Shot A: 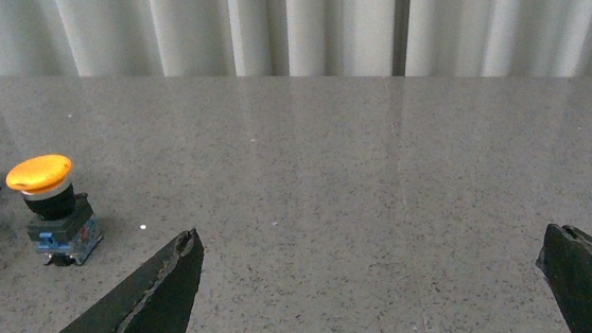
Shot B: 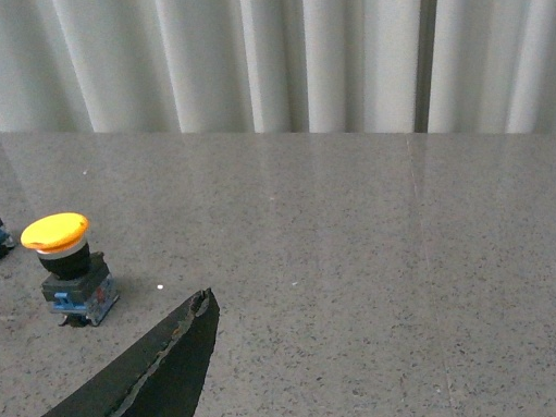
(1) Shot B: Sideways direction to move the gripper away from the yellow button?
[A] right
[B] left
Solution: [A] right
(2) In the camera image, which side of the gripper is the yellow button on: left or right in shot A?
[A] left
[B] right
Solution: [A] left
